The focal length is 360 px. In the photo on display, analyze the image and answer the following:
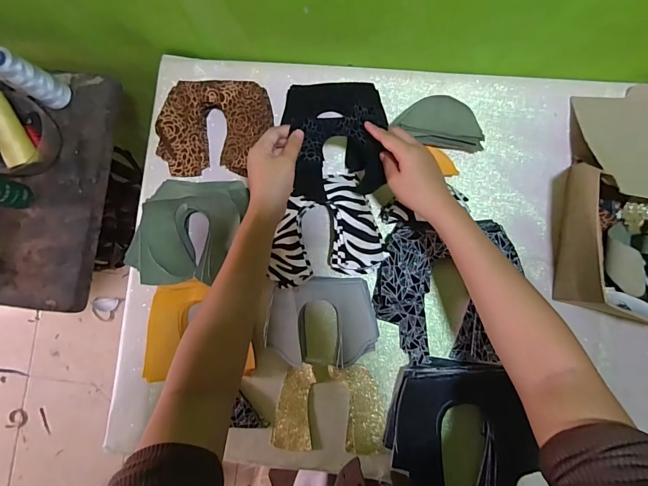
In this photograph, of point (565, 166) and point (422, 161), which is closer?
point (422, 161)

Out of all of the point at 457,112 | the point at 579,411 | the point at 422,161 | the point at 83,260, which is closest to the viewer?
the point at 579,411

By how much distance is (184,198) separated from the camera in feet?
1.614

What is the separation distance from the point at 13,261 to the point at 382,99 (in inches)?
24.99

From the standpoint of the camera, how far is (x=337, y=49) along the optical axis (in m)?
0.537

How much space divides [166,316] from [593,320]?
0.609m

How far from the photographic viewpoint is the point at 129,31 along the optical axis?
53.4 cm

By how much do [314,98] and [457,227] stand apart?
0.286 m

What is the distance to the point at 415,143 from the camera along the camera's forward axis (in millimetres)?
422

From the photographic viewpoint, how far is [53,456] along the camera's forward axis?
122.9 cm

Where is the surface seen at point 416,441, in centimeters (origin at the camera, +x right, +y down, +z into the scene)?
(12.8, 27.3, 49.4)

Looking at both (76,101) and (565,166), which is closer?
(565,166)

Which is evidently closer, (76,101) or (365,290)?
(365,290)

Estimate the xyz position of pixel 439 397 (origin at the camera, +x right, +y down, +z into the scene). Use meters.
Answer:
(0.156, 0.209, 0.486)

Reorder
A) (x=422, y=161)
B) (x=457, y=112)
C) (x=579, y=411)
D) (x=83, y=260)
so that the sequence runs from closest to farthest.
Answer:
(x=579, y=411) → (x=422, y=161) → (x=457, y=112) → (x=83, y=260)

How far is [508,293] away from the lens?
35.3 centimetres

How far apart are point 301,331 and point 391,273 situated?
154 millimetres

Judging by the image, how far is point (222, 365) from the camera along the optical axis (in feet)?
1.120

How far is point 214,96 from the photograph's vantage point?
0.531m

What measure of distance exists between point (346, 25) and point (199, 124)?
0.255 metres

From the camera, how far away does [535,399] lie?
327 mm

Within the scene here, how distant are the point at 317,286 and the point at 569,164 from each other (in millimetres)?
403

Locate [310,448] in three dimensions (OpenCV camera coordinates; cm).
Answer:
(-1.9, 29.2, 50.9)
